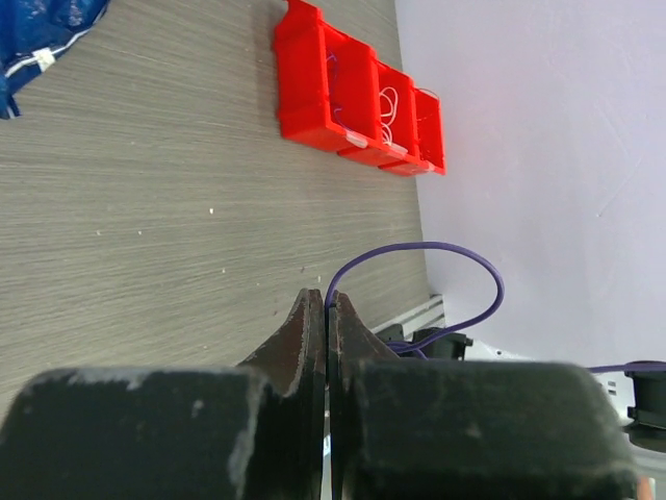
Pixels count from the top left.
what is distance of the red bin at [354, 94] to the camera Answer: 56.4 cm
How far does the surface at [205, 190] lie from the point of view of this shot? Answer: 41.0 cm
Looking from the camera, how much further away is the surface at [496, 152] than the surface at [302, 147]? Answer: 24.4 cm
